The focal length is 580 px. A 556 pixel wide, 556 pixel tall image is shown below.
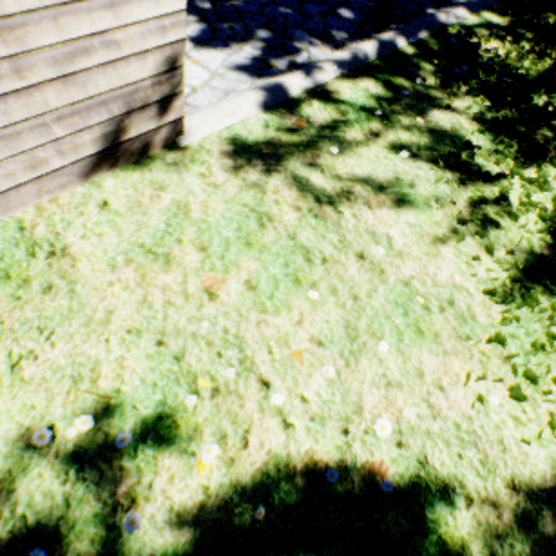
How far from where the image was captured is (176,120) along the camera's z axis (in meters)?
4.70

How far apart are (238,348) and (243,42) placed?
369cm

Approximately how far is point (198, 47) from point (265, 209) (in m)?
2.36

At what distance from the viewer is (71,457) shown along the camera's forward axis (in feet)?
10.8

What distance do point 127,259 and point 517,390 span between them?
2.67 meters

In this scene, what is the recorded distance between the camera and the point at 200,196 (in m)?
4.51

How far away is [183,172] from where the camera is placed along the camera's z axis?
15.3 ft

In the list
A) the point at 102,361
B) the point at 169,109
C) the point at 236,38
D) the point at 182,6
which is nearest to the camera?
the point at 102,361

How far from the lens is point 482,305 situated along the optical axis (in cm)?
412

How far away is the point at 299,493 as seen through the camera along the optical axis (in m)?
3.26

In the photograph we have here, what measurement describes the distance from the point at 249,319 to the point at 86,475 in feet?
3.91

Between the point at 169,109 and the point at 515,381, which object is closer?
the point at 515,381

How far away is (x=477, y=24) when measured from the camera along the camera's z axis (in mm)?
7039

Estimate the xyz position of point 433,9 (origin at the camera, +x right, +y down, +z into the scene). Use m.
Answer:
(2.08, -3.61, 7.14)

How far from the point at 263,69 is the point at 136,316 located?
3.06 meters

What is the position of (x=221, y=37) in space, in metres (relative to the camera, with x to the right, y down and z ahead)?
(-0.60, -2.58, 6.01)

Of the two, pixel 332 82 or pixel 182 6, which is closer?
pixel 182 6

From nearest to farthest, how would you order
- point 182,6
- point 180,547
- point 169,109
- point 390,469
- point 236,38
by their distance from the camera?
point 180,547 < point 390,469 < point 182,6 < point 169,109 < point 236,38

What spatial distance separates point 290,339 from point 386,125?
8.44 feet

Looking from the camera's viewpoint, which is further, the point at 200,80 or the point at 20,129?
the point at 200,80

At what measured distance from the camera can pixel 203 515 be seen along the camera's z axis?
317 cm

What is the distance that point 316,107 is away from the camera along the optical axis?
540 cm

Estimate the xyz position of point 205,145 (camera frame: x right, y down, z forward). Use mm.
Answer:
(-594, -1124, 4885)
